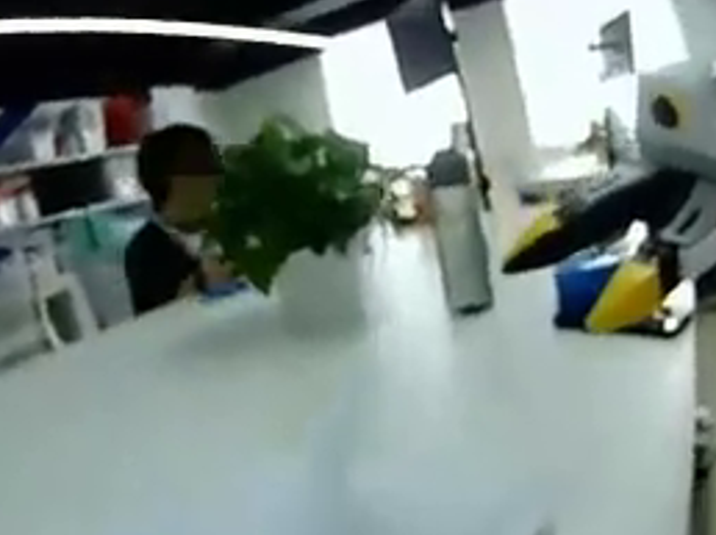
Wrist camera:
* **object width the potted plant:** 23 cm
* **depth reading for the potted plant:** 84 cm
